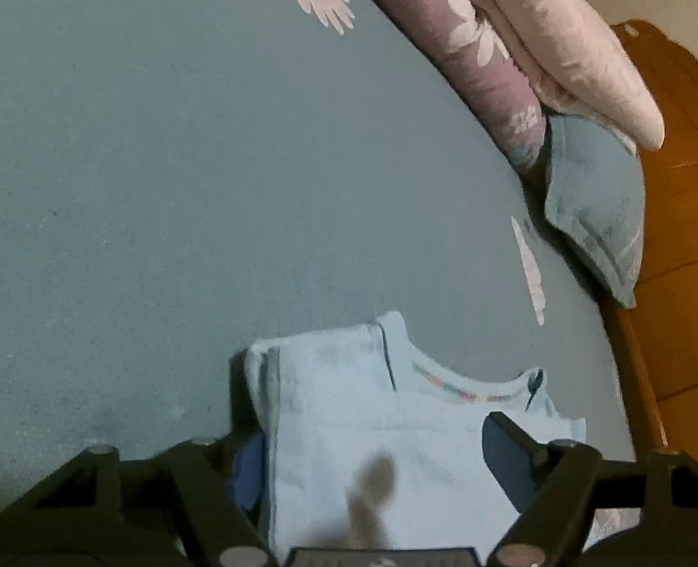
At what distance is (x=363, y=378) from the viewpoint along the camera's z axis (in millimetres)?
188

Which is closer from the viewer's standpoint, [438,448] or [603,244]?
[438,448]

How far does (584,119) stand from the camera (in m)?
0.683

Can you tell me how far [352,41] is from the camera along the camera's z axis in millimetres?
339

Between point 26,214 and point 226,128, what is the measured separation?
3.80 inches

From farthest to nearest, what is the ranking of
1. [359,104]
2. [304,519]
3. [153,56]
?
[359,104]
[153,56]
[304,519]

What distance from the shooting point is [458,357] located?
0.272 meters

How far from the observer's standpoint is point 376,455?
175 millimetres

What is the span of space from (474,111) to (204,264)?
57.4 cm

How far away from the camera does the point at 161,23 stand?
16.8cm

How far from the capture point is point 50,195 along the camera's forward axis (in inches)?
4.28

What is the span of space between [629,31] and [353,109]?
4.704ft

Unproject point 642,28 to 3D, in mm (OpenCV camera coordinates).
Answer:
(932, -851, 1148)

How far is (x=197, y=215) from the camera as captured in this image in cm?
15.2

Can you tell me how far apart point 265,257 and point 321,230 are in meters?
0.042

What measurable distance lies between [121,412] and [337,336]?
0.321 feet

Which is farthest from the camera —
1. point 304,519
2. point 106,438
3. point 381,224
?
point 381,224

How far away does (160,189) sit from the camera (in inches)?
5.62

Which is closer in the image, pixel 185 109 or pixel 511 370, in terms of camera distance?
pixel 185 109

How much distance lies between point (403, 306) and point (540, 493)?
0.170m

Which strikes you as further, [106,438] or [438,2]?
[438,2]

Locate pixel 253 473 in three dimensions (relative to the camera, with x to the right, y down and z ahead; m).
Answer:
(-0.024, 0.046, 0.107)

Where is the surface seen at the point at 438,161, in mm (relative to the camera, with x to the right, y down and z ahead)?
(74, -104, 386)
